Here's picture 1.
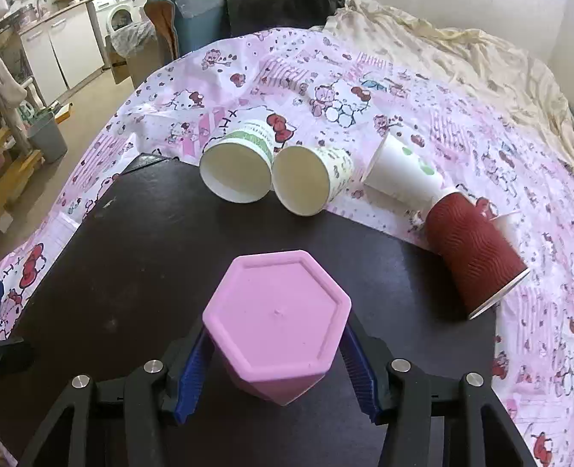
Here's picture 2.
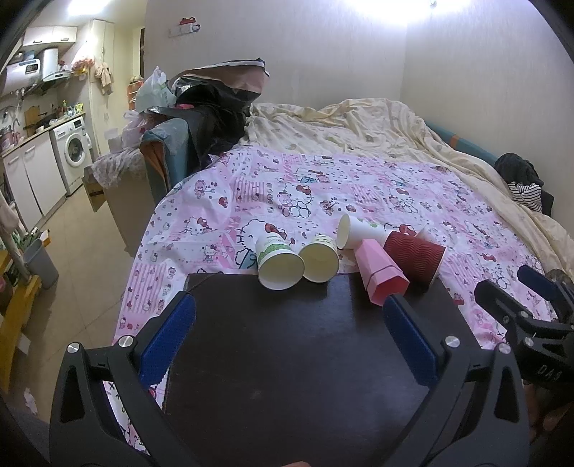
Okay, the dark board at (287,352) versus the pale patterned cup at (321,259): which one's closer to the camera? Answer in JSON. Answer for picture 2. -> {"estimate": "dark board"}
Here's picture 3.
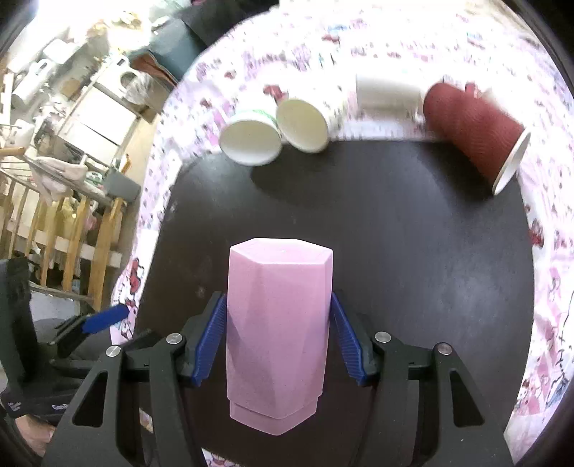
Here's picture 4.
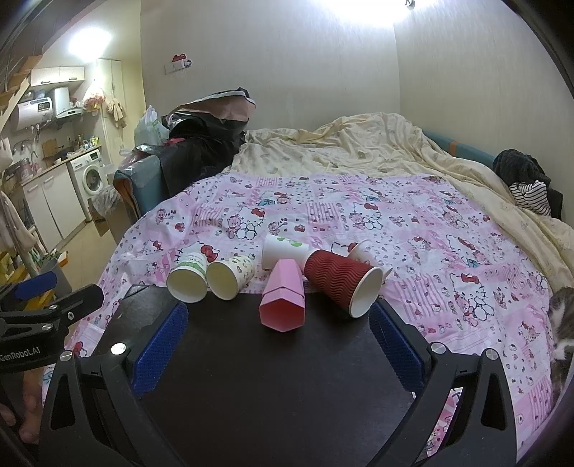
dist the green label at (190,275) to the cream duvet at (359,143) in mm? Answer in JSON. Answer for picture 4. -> {"estimate_mm": 1267}
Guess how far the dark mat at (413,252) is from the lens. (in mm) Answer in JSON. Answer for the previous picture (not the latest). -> {"estimate_mm": 174}
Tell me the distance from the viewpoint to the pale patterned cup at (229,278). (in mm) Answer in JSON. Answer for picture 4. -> {"estimate_mm": 352}
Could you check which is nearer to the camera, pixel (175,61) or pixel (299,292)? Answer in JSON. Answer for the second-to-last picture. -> {"estimate": "pixel (299,292)"}
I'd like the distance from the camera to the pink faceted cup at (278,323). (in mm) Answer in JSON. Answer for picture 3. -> {"estimate_mm": 91}
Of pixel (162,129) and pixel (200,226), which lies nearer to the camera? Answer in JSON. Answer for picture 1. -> {"estimate": "pixel (200,226)"}
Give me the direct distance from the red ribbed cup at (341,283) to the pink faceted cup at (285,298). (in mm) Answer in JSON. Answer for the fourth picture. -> {"estimate_mm": 89}
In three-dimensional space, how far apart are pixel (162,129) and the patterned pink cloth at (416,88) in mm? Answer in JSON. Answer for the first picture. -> {"estimate_mm": 546}
